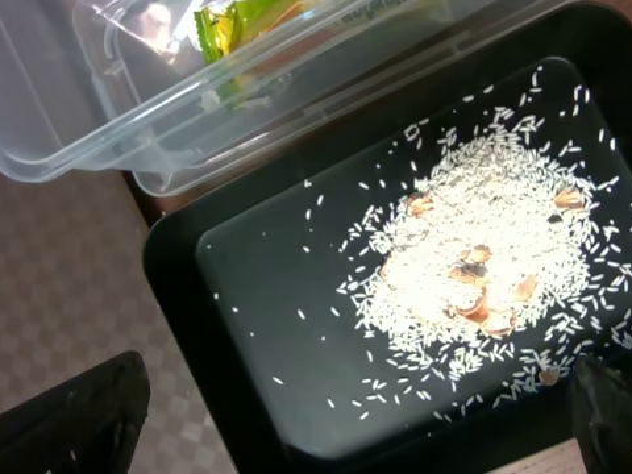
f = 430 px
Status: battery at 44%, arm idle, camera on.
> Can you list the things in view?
I can see a black tray, white rice-like grains, some brownish flakes, clear plastic containers, a shiny green and yellow wrapper, and dark gripper fingers.
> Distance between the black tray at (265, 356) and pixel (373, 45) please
18.8 centimeters
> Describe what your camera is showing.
A dark tray with a scattered pile of pale grains and brownish bits sits beside clear plastic containers, one with a colourful wrapper visible in it.
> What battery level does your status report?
The battery is at 44%.
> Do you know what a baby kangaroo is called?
A joey
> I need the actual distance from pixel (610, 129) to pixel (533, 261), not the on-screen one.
8.1 centimeters
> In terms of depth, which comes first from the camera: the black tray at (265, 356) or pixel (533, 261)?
Pixel (533, 261)
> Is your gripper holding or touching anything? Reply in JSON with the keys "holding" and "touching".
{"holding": null, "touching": null}
